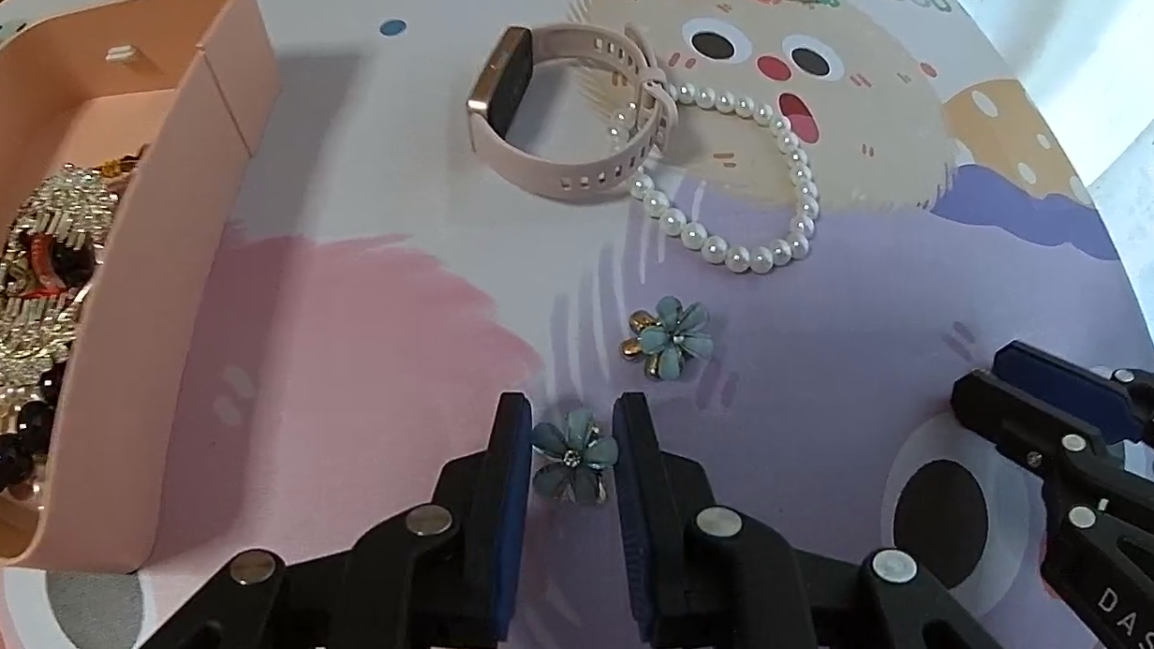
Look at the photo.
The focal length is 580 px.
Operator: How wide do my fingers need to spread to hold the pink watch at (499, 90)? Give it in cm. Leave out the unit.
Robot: 6.0
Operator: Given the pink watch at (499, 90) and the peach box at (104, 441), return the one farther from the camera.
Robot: pink watch
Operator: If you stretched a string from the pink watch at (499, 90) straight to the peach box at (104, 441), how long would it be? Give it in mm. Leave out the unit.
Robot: 141
